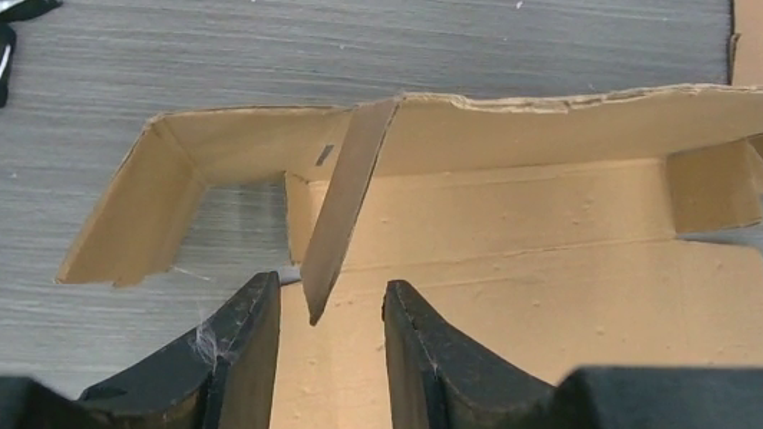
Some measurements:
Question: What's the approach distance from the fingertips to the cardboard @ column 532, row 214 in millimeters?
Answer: 161

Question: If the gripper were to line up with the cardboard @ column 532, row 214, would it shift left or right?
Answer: right

